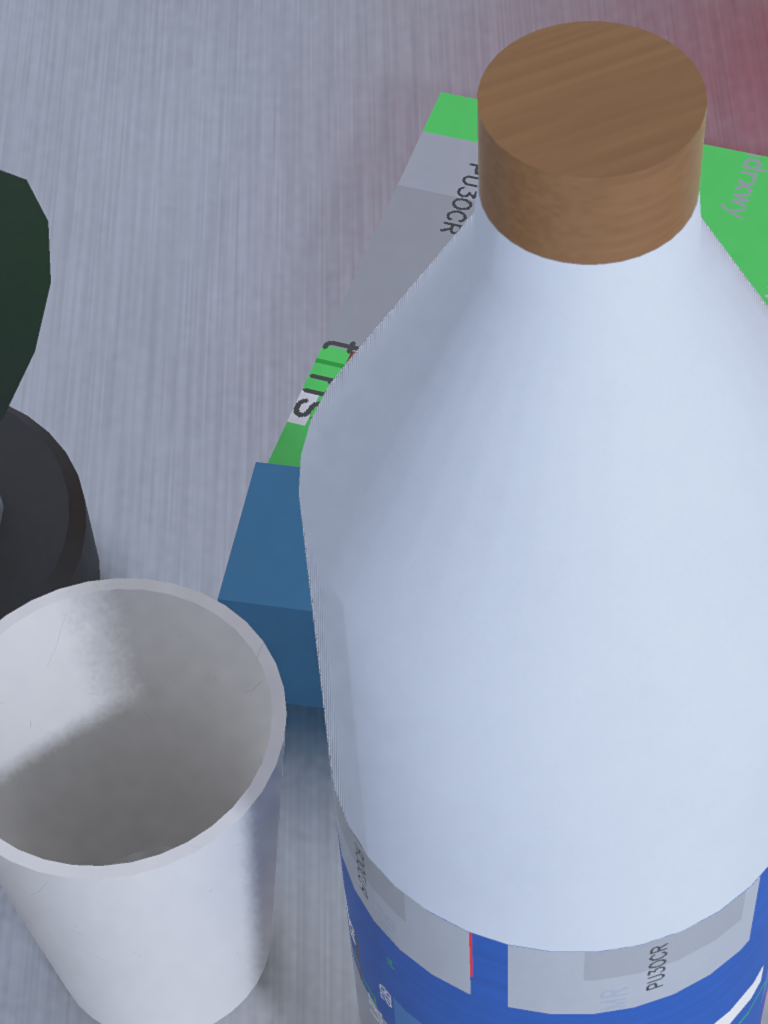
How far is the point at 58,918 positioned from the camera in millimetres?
501

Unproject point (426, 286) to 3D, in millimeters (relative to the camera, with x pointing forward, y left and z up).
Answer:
(338, -6, 33)

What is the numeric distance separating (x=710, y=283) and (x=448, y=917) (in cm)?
13.5

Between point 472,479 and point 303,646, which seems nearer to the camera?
point 472,479

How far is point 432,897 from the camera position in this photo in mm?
402

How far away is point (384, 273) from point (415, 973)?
29.2cm

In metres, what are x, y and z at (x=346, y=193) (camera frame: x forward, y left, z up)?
(0.735, 0.012, 0.101)

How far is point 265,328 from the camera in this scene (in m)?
0.701

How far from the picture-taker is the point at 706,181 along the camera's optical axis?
0.696 m

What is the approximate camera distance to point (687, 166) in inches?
11.88

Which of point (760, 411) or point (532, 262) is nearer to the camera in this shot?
point (532, 262)

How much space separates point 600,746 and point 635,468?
48 mm

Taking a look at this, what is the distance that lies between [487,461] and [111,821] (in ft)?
0.902

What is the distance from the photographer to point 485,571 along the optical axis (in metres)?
0.334

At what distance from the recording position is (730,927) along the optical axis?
414 mm

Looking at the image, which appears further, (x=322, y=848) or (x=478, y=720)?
(x=322, y=848)

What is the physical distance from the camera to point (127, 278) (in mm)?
716

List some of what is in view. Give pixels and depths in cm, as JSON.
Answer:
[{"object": "cup", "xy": [138, 778], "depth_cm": 56.9}]
